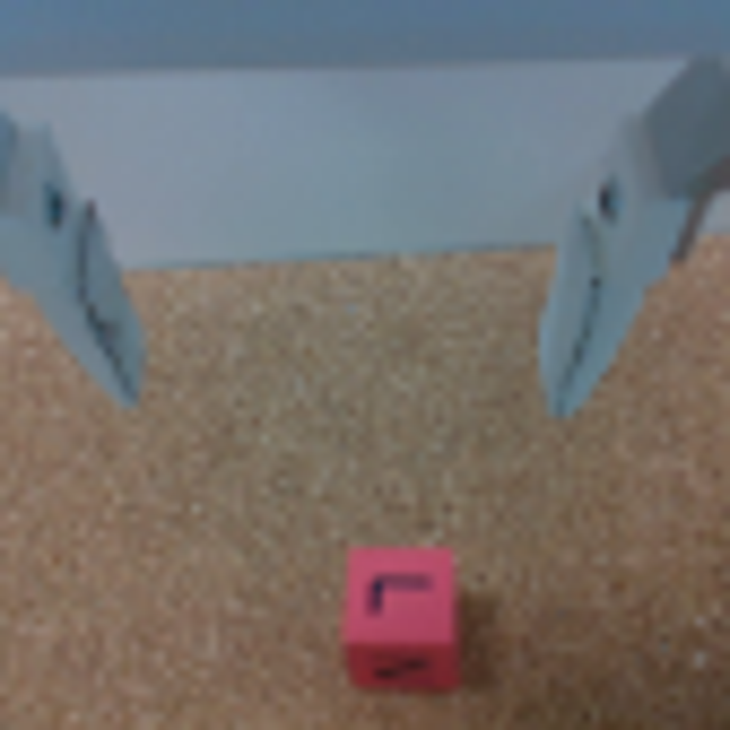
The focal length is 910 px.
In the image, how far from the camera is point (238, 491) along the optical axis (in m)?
0.369

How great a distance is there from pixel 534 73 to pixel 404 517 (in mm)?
208

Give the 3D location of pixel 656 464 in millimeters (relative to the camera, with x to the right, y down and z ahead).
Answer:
(112, 39, 363)

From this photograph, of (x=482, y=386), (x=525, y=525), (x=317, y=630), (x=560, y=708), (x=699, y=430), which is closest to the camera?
(x=560, y=708)

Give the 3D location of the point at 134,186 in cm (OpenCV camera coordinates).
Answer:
(-11.6, -8.7, 44.5)

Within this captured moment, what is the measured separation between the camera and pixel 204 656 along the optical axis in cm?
32.3

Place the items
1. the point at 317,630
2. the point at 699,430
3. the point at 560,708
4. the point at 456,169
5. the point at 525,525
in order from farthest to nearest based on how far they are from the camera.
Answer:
the point at 456,169 > the point at 699,430 > the point at 525,525 > the point at 317,630 > the point at 560,708

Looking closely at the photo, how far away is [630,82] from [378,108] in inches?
4.48

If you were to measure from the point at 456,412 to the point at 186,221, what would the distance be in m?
0.171

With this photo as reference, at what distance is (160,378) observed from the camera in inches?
16.33

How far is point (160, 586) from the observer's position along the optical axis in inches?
13.48

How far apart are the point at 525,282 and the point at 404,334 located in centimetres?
6.6

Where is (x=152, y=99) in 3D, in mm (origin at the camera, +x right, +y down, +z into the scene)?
(-101, -122, 421)

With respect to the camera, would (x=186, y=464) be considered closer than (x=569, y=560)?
No

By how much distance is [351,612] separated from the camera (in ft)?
0.958

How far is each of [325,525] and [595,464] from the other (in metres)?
0.110

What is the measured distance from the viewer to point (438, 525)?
352mm

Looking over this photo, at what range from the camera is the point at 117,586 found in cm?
34.4

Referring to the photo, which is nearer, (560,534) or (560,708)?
(560,708)

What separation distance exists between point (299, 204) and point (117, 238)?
0.095 meters

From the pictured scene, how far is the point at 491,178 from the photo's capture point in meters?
0.440

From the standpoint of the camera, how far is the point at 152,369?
41.8 cm

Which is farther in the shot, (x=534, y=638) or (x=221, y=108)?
(x=221, y=108)
